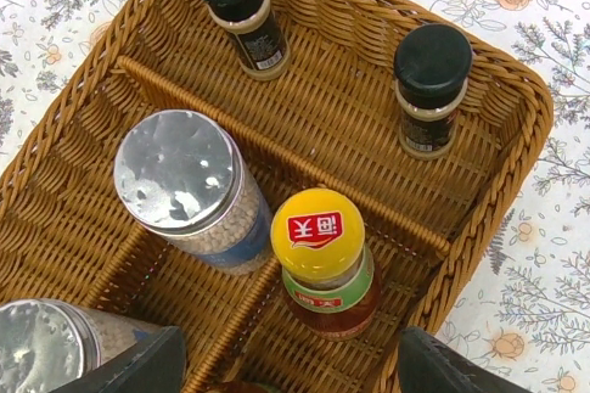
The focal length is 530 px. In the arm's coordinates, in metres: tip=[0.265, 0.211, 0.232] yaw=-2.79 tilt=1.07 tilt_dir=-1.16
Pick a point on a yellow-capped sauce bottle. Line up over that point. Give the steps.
Yellow-capped sauce bottle: pixel (320, 258)
Where the gripper would land: (328, 356)
Gap right in the picture ≈ 0.007 m
Gap up in the picture ≈ 0.027 m
Picture right, in the arm's axes = (cos(yaw), sin(yaw)) = (cos(-2.79), sin(-2.79)) = (-0.939, -0.344)
Picture up, in the arm's axes = (-sin(yaw), cos(yaw)) = (0.344, -0.939)
Move = gap right × picture right + gap up × picture up = 0.007 × (-0.939, -0.344) + 0.027 × (0.344, -0.939) = (0.003, -0.028) m
Goal = tip + move = (0.265, 0.211) + (0.003, -0.028) = (0.268, 0.183) m
Distance to move = √(0.003² + (-0.028)²) = 0.028 m
Lined up before the move (within 0.02 m)? 0.028 ≥ 0.02, so no
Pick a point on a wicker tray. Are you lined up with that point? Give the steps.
Wicker tray: pixel (500, 132)
Where the gripper would land: (328, 356)
Gap right in the picture ≈ 0.124 m
Gap up in the picture ≈ 0.154 m
Picture right, in the arm's axes = (cos(yaw), sin(yaw)) = (cos(-2.79), sin(-2.79)) = (-0.939, -0.344)
Picture up, in the arm's axes = (-sin(yaw), cos(yaw)) = (0.344, -0.939)
Move = gap right × picture right + gap up × picture up = 0.124 × (-0.939, -0.344) + 0.154 × (0.344, -0.939) = (-0.063, -0.187) m
Goal = tip + move = (0.265, 0.211) + (-0.063, -0.187) = (0.202, 0.024) m
Distance to move = √((-0.063)² + (-0.187)²) = 0.197 m
Lined up (within 0.02 m)? 0.197 ≥ 0.02, so no
